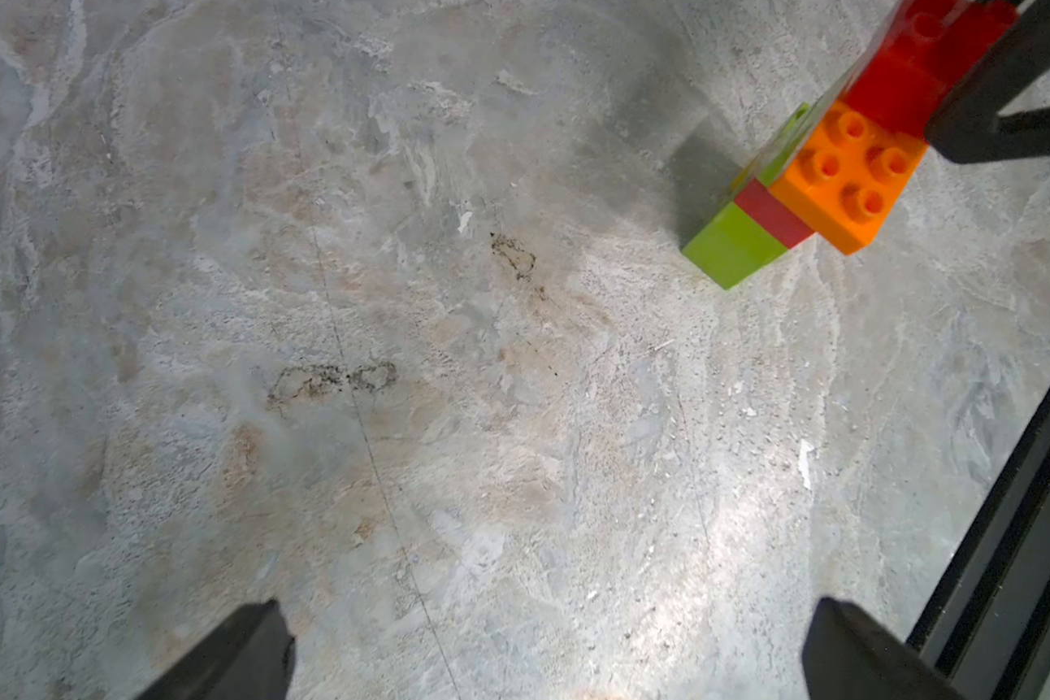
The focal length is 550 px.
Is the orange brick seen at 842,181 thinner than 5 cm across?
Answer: Yes
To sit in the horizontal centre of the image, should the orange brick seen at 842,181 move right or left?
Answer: Left
